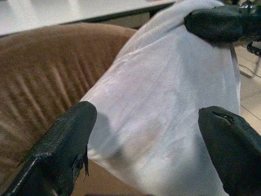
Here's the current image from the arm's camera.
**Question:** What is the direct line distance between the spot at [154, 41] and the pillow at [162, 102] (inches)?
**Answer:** 2.3 inches.

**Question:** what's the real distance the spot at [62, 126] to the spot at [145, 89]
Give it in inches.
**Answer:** 3.5 inches.

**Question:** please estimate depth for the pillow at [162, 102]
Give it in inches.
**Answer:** 5.9 inches.

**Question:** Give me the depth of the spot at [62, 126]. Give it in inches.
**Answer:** 2.8 inches.

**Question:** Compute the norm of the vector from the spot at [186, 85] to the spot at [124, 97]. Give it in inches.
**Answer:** 2.4 inches.

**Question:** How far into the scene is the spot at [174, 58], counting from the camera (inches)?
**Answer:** 6.2 inches.

